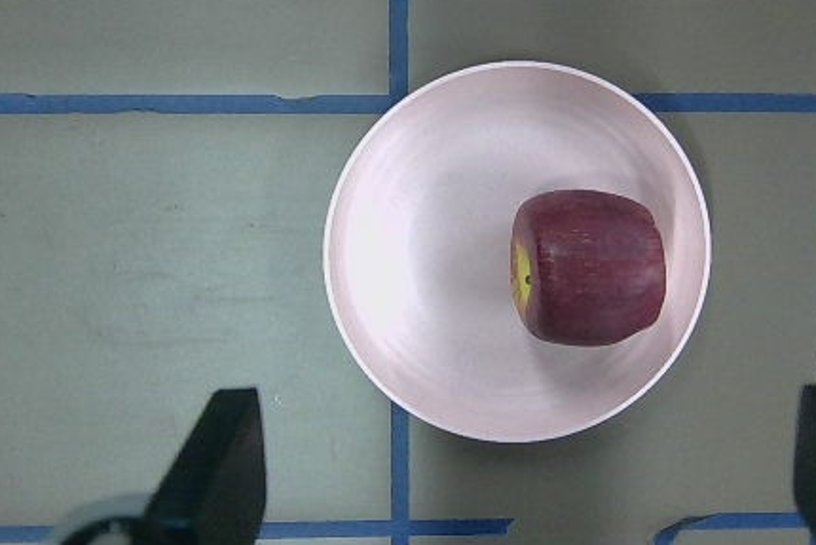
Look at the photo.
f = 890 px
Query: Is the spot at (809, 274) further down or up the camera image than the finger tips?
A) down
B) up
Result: B
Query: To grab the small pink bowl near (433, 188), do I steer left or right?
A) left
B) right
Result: A
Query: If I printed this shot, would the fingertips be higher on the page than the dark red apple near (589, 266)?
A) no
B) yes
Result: A
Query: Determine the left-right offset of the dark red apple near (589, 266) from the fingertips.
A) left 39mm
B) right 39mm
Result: B
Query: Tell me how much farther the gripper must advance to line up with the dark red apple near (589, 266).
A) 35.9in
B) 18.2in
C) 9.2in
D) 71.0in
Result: C
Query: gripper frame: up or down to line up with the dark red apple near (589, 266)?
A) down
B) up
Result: A
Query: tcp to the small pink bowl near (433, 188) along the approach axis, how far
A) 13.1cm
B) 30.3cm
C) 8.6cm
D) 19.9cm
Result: B
